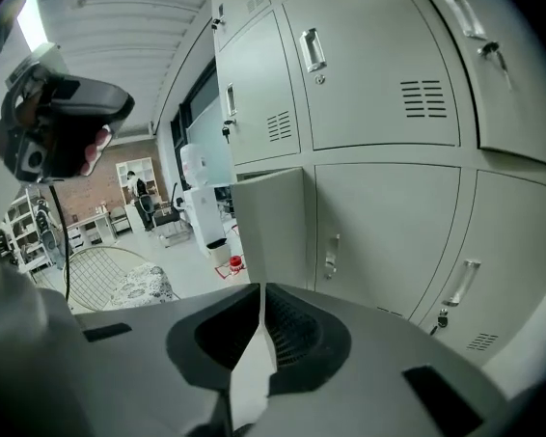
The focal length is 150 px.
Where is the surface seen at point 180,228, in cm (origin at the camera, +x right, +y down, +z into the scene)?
(-187.0, 20.8, 263.0)

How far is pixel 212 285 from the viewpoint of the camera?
127.7cm

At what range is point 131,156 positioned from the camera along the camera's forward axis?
2.89m

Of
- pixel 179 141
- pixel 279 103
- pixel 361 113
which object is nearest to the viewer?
pixel 361 113

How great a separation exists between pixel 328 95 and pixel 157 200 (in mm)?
4701

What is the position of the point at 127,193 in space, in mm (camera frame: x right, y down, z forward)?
(-3933, -660, 2847)

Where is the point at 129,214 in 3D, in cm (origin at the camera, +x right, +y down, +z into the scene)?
(-380.6, -7.4, 285.8)

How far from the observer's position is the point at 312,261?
1.254 feet

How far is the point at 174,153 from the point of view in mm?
3090

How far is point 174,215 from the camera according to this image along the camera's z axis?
216.5cm

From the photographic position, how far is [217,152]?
188.4cm

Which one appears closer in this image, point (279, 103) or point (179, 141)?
point (279, 103)

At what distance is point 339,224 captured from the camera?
0.30m

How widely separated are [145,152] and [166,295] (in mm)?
4662

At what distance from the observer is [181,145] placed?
2772mm

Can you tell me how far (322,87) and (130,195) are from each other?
15.677 feet

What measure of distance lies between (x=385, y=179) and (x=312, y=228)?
19.0 centimetres

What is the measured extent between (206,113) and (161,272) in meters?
2.23

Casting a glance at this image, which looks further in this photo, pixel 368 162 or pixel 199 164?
pixel 199 164

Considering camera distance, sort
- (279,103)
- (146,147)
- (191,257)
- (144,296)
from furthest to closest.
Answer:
(146,147) > (191,257) > (144,296) > (279,103)

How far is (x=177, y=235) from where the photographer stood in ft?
7.91

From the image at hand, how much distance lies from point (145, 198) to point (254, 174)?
3533 millimetres
